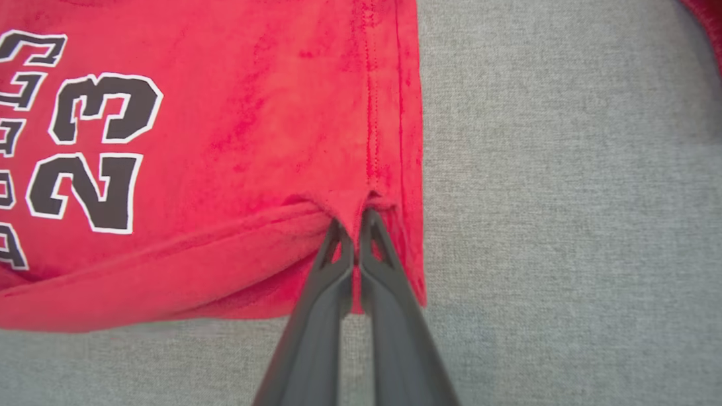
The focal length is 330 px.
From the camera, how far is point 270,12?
183mm

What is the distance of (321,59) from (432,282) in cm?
12.9

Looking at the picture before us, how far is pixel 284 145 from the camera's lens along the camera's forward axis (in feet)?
0.553

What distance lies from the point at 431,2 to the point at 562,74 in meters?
0.079

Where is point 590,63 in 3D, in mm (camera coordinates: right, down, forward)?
(114, -70, 163)

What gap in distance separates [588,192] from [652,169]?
31 mm

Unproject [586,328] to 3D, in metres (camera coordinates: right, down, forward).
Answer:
(0.097, 0.054, 0.145)

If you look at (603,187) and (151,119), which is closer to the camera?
(603,187)

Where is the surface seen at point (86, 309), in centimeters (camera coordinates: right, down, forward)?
(-13.0, 5.1, 14.5)

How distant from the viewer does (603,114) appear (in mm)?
158

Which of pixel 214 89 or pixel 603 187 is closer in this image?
pixel 603 187

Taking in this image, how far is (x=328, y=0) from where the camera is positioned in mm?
180

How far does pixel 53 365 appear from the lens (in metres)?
0.172

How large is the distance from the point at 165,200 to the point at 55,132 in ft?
0.318

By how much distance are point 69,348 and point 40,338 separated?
0.022 meters

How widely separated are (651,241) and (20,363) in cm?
34.1

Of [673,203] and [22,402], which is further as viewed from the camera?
[22,402]

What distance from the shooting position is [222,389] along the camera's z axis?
0.160 meters

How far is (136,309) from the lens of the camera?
0.477 feet

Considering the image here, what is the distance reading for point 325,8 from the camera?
0.179 m

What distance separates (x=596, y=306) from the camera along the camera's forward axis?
0.476 feet
